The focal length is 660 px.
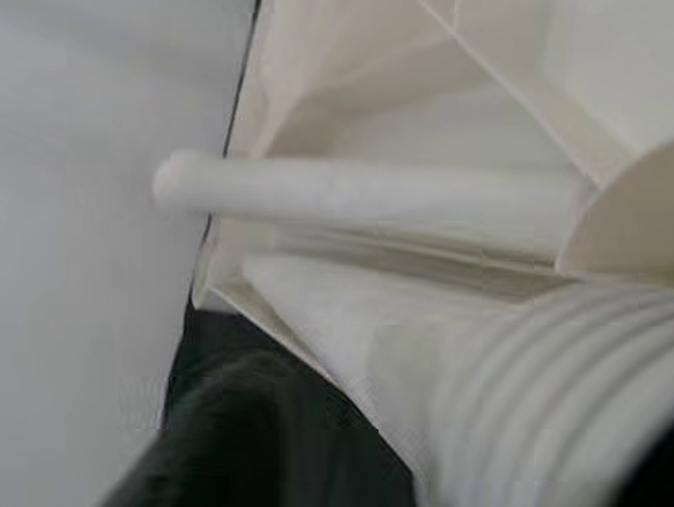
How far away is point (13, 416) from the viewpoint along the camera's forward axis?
0.64 meters

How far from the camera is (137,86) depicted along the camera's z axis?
0.68 metres

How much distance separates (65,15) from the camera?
2.160 feet

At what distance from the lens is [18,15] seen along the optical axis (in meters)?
0.65

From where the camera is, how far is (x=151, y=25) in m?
0.68

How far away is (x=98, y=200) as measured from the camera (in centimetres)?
66.4

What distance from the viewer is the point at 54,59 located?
0.66 metres
